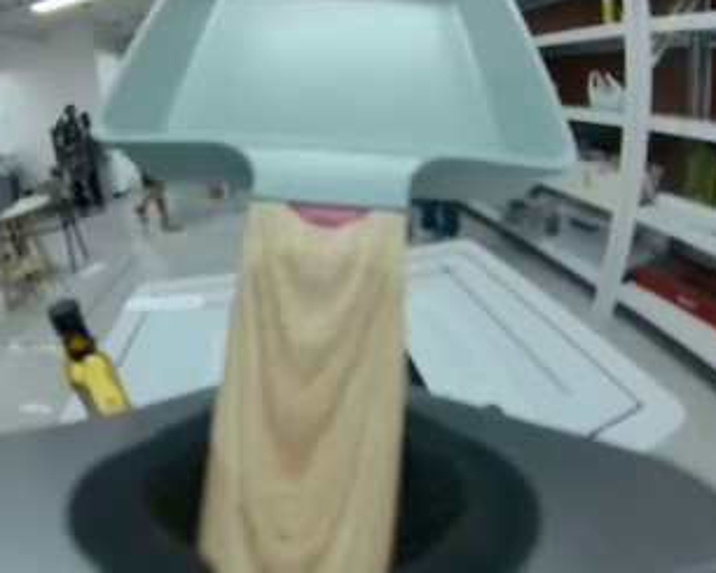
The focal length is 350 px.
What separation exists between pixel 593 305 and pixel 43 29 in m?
7.563

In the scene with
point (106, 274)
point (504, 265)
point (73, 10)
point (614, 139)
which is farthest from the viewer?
point (73, 10)

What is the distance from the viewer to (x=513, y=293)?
661mm

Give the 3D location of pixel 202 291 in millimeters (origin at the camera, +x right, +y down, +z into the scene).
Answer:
(-331, 19, 712)

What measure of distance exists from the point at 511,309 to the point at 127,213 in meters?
4.803

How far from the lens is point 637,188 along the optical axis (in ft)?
4.644

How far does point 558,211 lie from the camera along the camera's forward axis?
200.7cm

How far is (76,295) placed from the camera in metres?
2.198

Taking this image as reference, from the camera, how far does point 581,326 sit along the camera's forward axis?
0.551 metres

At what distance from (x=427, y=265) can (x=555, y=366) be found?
0.351 m

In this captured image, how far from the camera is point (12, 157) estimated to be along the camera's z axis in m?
3.986

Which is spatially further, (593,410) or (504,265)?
(504,265)

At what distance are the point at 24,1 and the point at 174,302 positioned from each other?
5.087 metres

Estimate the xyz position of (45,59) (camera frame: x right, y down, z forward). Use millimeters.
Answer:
(-4973, -3395, 3468)

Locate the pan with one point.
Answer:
[335,64]

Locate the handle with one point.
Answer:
(303, 415)

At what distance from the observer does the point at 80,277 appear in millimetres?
2453

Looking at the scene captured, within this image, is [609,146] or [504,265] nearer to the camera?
[504,265]

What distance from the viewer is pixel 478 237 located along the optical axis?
108.45 inches
